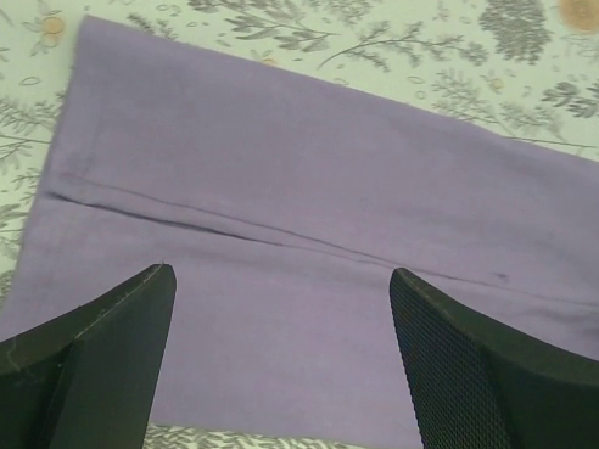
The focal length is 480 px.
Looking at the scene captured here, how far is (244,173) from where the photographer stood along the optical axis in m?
0.308

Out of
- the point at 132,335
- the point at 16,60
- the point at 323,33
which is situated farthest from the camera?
the point at 323,33

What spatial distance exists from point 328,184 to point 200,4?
0.147 metres

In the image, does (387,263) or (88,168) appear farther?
(387,263)

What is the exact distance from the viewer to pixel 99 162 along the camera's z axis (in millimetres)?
291

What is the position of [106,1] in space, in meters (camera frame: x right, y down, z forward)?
(-0.124, -0.143, 0.300)

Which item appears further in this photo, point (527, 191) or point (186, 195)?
point (527, 191)

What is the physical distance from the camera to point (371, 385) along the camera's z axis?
31.5 cm

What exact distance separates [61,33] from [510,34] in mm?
316

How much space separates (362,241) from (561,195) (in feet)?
0.510

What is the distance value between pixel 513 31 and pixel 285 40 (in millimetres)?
175

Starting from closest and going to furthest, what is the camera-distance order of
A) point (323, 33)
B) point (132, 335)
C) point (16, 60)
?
1. point (132, 335)
2. point (16, 60)
3. point (323, 33)

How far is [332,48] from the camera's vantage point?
32.8cm

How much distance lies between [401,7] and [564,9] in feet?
0.444

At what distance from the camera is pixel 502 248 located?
1.104 feet

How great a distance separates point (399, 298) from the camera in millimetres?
137

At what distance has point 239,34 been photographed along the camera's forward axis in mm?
316

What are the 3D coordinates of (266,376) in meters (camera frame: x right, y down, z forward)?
(-0.021, 0.096, 0.302)

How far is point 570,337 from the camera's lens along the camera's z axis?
1.123 ft

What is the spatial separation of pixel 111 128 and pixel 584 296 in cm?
34.5

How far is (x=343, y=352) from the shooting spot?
0.312 m

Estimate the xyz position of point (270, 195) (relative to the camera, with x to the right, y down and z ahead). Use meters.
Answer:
(-0.019, -0.019, 0.311)
